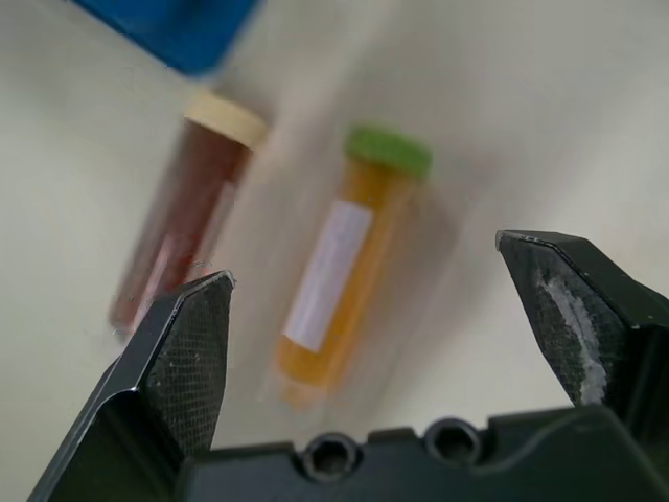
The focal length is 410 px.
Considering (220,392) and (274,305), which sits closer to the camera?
(220,392)

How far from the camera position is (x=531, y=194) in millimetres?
166

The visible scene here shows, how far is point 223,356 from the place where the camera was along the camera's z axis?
0.309ft

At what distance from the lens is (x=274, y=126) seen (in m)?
0.181

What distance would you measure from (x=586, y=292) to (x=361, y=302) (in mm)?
102

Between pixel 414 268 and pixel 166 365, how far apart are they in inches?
4.88

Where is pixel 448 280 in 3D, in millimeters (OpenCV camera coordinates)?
(49, 13, 171)

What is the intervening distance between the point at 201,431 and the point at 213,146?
117mm

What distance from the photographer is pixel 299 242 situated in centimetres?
18.0

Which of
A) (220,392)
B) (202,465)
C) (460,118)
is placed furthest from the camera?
(460,118)

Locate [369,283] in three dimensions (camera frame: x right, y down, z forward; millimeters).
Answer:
(16, 14, 164)

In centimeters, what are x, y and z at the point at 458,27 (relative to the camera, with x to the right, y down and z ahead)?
(5.4, -9.4, 17.3)

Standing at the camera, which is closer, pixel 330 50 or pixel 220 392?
pixel 220 392

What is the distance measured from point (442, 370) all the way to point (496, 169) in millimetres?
86

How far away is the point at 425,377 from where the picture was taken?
0.172m

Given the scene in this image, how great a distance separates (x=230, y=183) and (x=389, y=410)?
11.6cm

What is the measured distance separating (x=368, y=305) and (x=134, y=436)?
0.124 m

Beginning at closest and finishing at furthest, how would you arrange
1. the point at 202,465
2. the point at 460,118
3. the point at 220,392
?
the point at 202,465 < the point at 220,392 < the point at 460,118

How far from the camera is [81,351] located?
19.2cm

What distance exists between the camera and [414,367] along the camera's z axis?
173mm

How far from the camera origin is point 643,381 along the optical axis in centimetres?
6.1

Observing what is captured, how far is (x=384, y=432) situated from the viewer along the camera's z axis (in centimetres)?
5.9

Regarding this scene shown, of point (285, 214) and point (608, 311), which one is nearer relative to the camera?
point (608, 311)
